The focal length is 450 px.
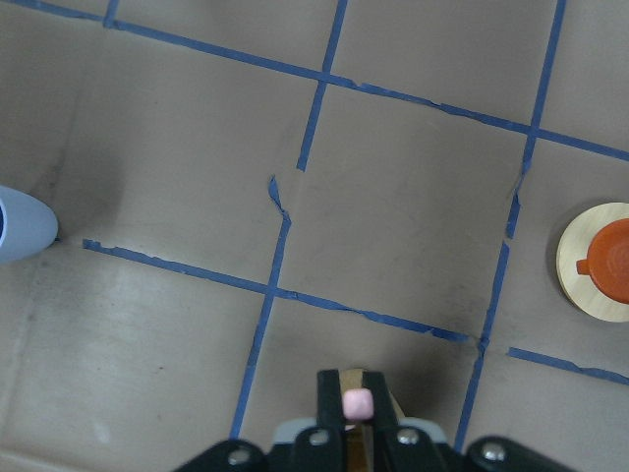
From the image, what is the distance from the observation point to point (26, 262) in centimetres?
48.9

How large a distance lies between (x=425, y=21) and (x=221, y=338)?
41.0 cm

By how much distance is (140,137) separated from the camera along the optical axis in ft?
1.612

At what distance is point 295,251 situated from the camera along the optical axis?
1.612 ft

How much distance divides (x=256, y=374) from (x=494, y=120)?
378mm

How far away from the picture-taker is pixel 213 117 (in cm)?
49.2

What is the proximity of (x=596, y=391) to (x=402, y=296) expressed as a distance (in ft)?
0.774

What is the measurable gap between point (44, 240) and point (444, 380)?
44.3cm

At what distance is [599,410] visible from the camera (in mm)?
492

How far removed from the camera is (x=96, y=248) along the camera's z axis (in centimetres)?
49.0

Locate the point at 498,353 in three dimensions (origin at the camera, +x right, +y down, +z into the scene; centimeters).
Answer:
(19.3, 13.1, 49.2)

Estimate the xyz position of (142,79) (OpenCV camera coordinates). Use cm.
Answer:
(-19.2, -16.7, 49.2)

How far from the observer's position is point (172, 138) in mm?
491

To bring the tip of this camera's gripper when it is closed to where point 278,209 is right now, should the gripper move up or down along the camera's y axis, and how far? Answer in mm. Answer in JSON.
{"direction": "up", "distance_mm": 85}

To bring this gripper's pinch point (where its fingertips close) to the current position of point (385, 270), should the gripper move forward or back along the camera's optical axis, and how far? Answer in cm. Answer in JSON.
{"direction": "forward", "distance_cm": 33.2}

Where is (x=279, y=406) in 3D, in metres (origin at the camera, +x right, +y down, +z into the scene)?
(-0.044, 0.187, 0.489)

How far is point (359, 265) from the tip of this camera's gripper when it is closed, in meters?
0.335

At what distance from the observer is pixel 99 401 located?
488mm

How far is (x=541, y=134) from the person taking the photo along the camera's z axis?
1.625 ft

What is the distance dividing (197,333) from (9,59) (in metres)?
0.362

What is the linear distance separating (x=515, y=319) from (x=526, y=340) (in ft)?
0.086

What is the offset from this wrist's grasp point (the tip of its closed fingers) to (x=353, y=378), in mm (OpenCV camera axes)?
(23, 87, 300)
